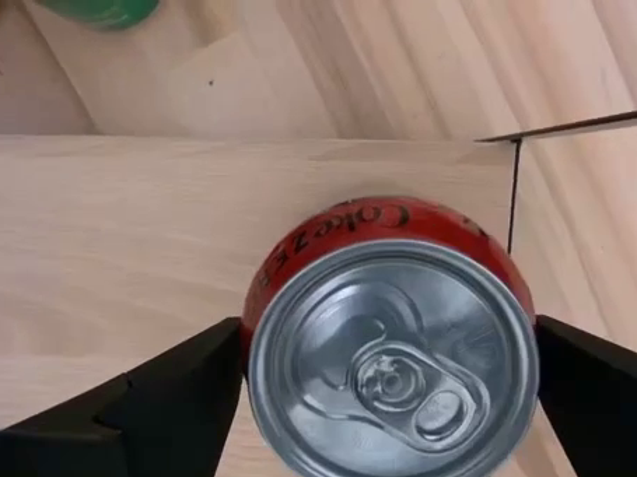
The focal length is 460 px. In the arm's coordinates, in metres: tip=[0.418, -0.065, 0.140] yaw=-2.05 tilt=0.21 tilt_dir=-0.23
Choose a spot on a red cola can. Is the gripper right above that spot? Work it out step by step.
Red cola can: at (385, 365)
Going straight down, the gripper lands at: (391, 331)
Gap right in the picture ≈ -0.002 m
Gap up in the picture ≈ -0.003 m
Picture right, in the arm's axes = (cos(yaw), sin(yaw)) = (cos(-2.05), sin(-2.05)) = (-0.461, -0.887)
Picture up, in the arm's axes = (-sin(yaw), cos(yaw)) = (0.887, -0.461)
Move = gap right · picture right + gap up · picture up = -0.002 · (-0.461, -0.887) + (-0.003) · (0.887, -0.461) = (-0.002, 0.003) m
Target = tip + move = (0.418, -0.065) + (-0.002, 0.003) = (0.416, -0.062) m
Distance to move = √((-0.002)² + 0.003²) = 0.004 m
Lined up (within 0.02 m)? 0.004 < 0.02, so yes
